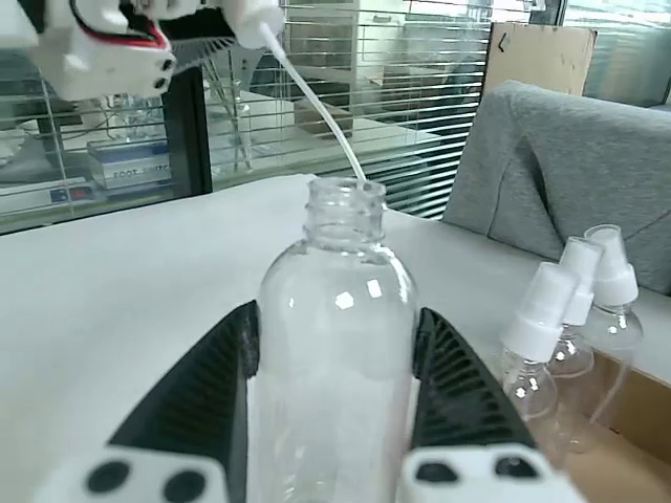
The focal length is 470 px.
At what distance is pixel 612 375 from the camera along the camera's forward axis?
281mm

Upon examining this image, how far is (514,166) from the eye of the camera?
440 mm

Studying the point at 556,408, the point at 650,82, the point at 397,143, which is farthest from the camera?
the point at 650,82

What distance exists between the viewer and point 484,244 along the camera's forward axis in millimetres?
586

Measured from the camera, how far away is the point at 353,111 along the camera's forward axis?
0.915 m

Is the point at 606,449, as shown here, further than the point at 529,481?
Yes

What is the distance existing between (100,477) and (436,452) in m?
0.052

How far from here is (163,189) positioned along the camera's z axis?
2.283 feet

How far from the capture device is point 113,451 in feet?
0.249

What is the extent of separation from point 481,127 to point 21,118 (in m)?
0.537

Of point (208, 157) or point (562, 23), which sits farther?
point (562, 23)

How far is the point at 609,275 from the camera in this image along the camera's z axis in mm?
253

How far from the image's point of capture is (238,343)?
4.47 inches

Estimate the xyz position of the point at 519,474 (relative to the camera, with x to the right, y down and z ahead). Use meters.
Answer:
(0.027, 0.035, 0.074)

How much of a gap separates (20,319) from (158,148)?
0.341 metres

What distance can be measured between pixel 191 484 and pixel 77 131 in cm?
65.6

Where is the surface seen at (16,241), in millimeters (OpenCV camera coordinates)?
(-363, -11, 521)

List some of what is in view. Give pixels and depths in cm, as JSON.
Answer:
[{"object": "grey sofa", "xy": [587, 178], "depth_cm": 40.2}]
